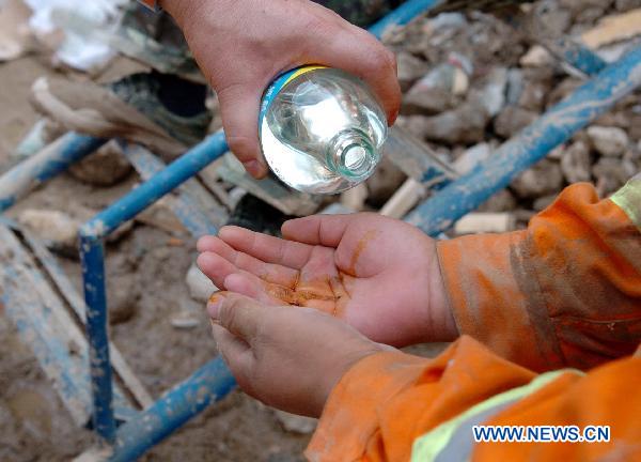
- What is the direct line distance between the wooden plank @ (x=80, y=314) and the stone @ (x=103, y=166) (metres)? No need to be exact.
- approx 0.4 metres
- Which sits closer to the camera, the spot at (x=515, y=267) or the wooden plank @ (x=80, y=314), in this frame?
- The spot at (x=515, y=267) sits closer.
- I'm checking: the spot at (x=564, y=242) further than 0.4 metres from the camera?
- yep
- Are the camera and the stone @ (x=103, y=166) separated by more than 1 metre?
- yep
